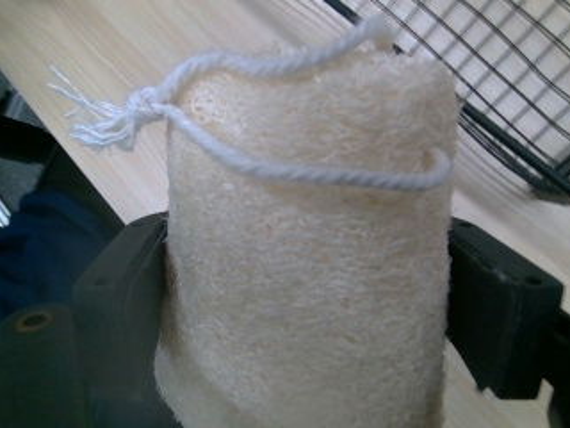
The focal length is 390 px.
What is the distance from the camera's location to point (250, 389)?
2.84 inches

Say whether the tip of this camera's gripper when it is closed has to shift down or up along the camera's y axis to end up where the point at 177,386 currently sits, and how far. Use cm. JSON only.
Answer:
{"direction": "down", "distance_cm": 3.0}

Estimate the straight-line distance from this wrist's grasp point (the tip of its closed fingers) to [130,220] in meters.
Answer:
0.218

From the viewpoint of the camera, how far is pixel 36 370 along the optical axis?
51 mm

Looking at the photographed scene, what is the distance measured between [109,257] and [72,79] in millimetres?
297

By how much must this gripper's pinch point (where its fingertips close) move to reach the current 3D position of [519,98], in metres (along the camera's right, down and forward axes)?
(0.114, -0.064, 0.086)

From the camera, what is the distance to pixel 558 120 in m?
0.193

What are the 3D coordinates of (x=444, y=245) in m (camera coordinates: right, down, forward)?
(0.030, 0.006, 0.076)

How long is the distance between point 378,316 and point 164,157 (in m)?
0.241

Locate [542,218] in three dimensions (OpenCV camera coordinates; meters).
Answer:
(0.129, 0.002, 0.201)

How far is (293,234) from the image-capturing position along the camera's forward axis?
0.066m

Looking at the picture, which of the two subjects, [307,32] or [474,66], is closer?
[474,66]

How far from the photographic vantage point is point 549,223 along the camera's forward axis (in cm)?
20.0

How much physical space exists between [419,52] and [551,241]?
0.387 ft

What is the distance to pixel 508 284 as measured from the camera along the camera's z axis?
0.229 ft

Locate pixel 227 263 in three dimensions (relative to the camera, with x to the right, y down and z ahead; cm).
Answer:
(-1.0, 0.9, 6.9)

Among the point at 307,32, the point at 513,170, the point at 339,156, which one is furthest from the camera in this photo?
the point at 307,32

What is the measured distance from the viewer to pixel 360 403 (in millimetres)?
71

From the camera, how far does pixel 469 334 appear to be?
8.2cm

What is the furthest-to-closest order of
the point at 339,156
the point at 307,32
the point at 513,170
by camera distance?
the point at 307,32
the point at 513,170
the point at 339,156

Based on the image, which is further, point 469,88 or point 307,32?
point 307,32

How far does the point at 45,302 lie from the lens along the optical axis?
345 mm

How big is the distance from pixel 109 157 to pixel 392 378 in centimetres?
28.7

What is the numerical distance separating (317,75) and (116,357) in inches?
2.34

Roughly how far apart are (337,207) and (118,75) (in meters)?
0.283

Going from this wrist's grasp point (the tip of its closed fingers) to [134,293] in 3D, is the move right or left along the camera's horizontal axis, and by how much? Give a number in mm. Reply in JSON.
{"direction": "left", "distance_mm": 29}
